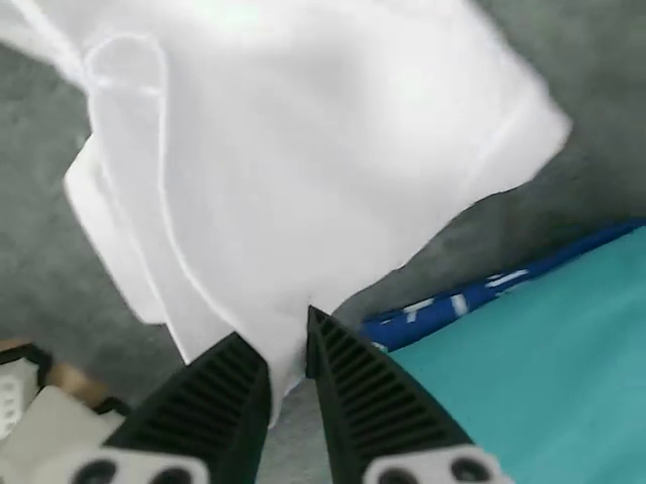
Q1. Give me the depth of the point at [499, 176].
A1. 22.1 cm

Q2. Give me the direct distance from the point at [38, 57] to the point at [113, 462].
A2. 19.3 cm

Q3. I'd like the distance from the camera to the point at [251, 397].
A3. 9.4 cm

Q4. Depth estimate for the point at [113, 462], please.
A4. 7.1 cm

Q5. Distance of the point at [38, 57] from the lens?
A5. 19.7 cm

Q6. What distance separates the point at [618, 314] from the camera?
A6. 22.2 cm

